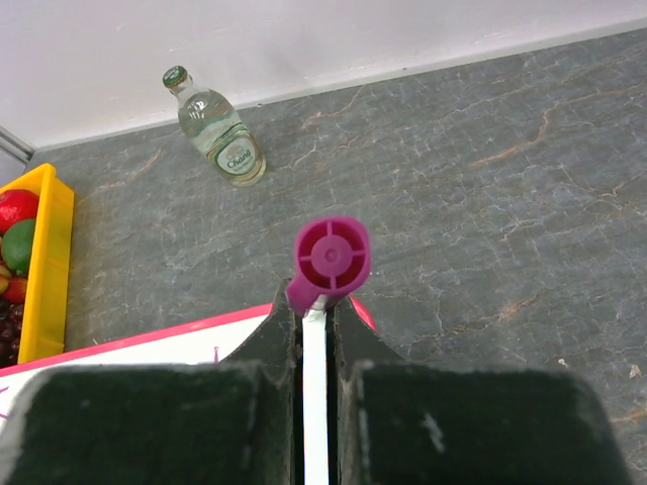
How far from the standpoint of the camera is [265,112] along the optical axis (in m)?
0.59

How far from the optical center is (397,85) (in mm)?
528

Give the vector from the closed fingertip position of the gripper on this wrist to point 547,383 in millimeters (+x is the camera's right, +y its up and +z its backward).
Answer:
(22, 6, 116)

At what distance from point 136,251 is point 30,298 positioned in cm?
13.4

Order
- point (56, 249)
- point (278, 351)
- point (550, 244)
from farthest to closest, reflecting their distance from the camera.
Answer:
1. point (56, 249)
2. point (550, 244)
3. point (278, 351)

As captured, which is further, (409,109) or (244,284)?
(409,109)

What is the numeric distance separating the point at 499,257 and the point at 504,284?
0.03 metres

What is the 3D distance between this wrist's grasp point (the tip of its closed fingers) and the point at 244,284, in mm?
323

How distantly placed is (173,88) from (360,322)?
1.263 feet

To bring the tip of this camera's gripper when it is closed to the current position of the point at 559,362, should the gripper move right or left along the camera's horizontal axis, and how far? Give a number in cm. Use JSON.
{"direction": "right", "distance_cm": 19.5}

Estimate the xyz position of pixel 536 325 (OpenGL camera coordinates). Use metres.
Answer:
(0.184, -0.071, -0.335)

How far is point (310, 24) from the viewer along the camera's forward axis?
521 millimetres

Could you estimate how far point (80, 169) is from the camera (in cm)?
69.6

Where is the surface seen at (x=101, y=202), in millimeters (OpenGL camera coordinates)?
(-353, 65, -628)

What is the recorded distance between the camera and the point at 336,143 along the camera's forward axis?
51.5cm

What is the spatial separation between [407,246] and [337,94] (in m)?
0.27

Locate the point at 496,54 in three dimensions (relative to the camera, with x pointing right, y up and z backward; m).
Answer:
(0.222, 0.240, -0.496)

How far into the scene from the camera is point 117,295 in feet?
1.70

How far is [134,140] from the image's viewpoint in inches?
26.73

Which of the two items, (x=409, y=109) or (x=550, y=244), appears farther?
(x=409, y=109)

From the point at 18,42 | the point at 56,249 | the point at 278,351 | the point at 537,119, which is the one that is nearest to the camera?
the point at 278,351

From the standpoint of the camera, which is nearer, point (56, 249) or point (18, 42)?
point (56, 249)

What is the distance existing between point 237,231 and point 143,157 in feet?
0.89

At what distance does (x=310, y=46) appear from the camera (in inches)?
21.63

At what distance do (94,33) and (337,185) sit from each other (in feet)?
1.41

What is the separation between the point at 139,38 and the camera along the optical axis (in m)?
0.57

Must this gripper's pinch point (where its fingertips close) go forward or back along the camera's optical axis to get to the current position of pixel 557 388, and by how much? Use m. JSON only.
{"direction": "back", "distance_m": 0.116}
